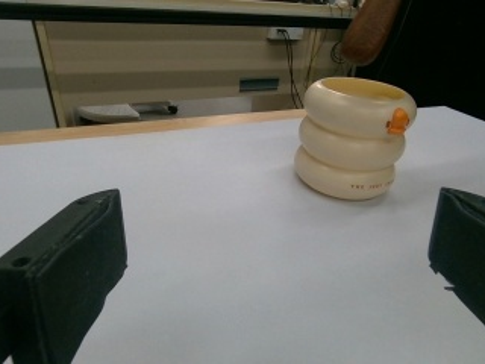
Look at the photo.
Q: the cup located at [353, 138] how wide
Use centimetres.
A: 9.7
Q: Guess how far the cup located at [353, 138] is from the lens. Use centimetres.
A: 29.1
